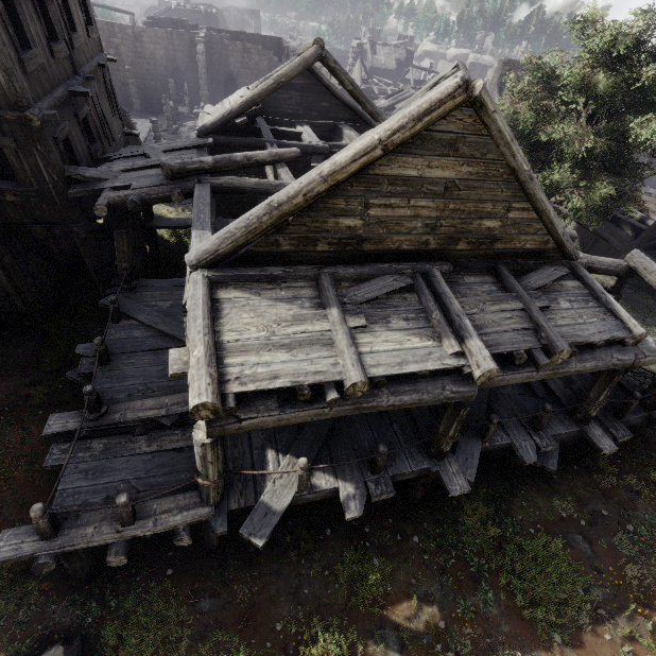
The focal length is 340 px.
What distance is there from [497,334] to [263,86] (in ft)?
38.1

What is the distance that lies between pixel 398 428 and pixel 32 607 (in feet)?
24.5

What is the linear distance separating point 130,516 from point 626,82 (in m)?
22.4

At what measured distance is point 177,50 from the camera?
109ft

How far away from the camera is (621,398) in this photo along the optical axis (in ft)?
31.0

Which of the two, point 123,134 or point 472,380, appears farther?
point 123,134

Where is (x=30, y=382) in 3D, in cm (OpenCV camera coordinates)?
(-836, 154, 941)

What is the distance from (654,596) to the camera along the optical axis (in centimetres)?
693

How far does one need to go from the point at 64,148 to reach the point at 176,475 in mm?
9296

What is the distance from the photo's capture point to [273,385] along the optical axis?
491 centimetres

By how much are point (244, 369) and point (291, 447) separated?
109 inches

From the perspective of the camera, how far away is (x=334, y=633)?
6.25 meters

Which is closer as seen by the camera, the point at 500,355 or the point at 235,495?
the point at 235,495

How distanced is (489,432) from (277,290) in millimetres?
5511

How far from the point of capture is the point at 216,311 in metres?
5.52

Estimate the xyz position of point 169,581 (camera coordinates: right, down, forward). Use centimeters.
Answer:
(-308, 491, 652)

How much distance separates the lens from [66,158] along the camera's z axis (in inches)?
365

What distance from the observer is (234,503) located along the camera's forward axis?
6.06m

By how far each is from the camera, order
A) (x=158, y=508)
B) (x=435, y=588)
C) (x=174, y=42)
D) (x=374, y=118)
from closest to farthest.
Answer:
(x=158, y=508) → (x=435, y=588) → (x=374, y=118) → (x=174, y=42)

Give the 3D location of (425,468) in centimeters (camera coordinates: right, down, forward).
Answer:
(200, 291, 704)

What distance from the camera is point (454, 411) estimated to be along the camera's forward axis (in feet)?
20.8

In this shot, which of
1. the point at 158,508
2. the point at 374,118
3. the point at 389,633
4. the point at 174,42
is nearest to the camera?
the point at 158,508

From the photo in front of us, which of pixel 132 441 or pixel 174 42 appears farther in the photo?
pixel 174 42
